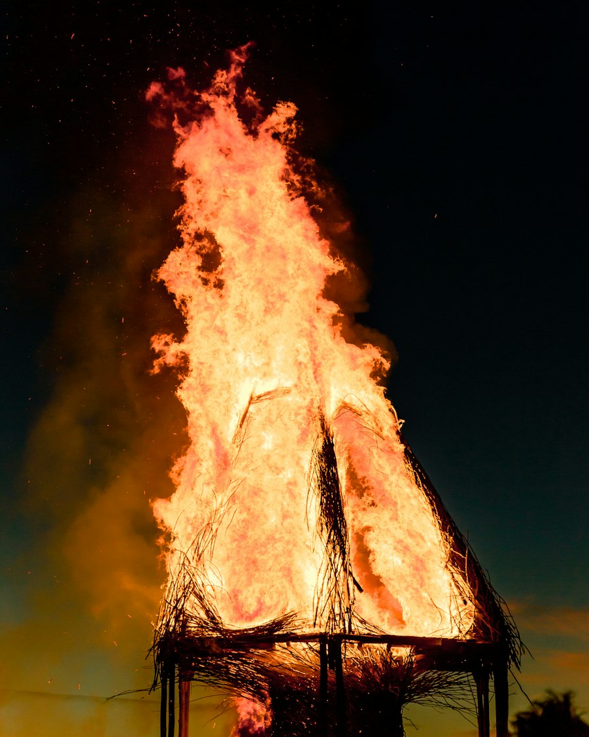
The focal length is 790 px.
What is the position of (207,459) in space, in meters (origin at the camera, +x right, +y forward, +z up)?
(-1.42, 12.80, -1.48)

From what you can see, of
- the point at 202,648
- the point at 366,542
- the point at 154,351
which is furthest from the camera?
the point at 154,351

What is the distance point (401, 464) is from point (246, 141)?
6547mm

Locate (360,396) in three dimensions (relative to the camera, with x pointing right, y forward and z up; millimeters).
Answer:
(1108, 13156, -477)

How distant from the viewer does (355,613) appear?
10501 mm

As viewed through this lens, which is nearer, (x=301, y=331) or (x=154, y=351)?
(x=301, y=331)

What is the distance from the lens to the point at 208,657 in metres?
10.8

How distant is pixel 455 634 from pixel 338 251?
22.4 ft

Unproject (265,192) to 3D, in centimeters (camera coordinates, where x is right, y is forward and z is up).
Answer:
(-53, 1419, 316)

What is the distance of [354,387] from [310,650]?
433cm

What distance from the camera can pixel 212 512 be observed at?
11987 mm

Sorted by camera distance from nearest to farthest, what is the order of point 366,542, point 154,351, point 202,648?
1. point 202,648
2. point 366,542
3. point 154,351

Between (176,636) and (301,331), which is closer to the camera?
(176,636)

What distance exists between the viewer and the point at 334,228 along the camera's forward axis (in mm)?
14634

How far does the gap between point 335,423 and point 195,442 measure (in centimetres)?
236

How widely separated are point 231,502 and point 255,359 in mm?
2527

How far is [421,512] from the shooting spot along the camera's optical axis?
12.6 metres

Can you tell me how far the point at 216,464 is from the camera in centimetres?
1270

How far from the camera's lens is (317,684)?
37.1ft

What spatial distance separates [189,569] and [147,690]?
191 cm

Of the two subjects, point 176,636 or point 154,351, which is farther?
point 154,351

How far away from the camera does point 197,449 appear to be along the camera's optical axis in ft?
42.6

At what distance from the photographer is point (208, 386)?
13.5 metres
